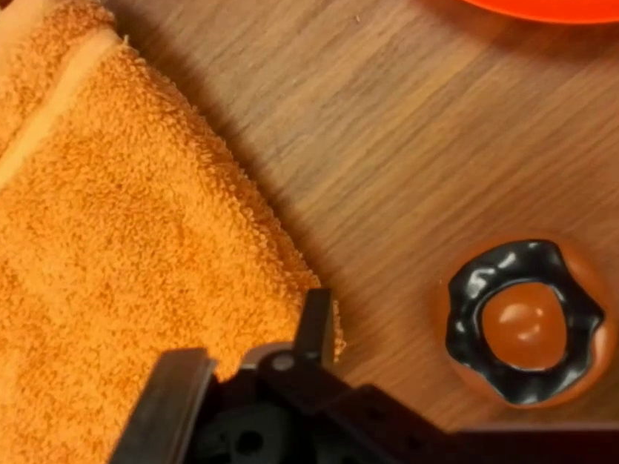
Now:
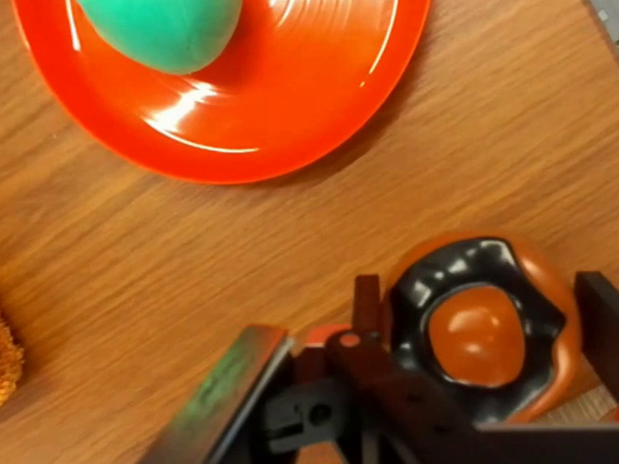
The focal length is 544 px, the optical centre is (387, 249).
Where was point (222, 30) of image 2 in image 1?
out of view
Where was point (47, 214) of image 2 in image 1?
[354, 124]
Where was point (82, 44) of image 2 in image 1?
out of view
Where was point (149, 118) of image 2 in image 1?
out of view
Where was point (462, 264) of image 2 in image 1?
moved
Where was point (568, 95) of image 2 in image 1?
out of view
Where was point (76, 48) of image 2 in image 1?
out of view
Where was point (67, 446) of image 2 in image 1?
hidden
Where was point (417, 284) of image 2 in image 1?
moved
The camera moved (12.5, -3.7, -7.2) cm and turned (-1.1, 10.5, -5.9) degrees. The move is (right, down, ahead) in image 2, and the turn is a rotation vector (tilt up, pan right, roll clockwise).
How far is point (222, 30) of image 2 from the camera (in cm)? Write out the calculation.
Match in image 1: out of view, so can't triangulate
Depth by eye ≈ 21.5 cm
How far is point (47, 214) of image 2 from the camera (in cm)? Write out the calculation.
Match in image 1: (354, 124)
Lens distortion: small
With the camera's turn undone = (354, 124) rotated by (1.1, -10.5, 5.9) degrees = (266, 101)
Shift in x = 266 - 47 = 219 px
Pixels from centre = 266 - 387 = -121 px
Depth = (focal length × move right - pixels from centre × move ahead) / shift = (544 × 12.5 - (-121) × (-7.2)) / 219 = (6800 - 871.2) / 219 = 5928.8 / 219 = 27.1 cm
